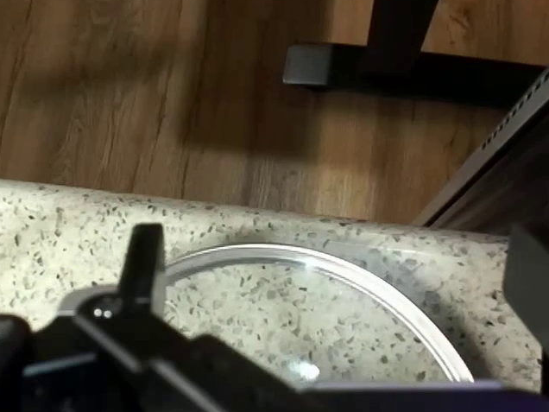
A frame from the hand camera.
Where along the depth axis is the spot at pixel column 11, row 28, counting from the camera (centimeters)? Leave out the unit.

126

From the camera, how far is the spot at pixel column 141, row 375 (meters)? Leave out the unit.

0.09

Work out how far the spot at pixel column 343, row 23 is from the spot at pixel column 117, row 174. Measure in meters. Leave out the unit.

0.53

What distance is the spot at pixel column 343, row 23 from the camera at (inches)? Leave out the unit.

48

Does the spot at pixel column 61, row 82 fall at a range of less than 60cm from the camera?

no

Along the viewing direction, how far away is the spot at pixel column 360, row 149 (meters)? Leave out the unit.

1.18

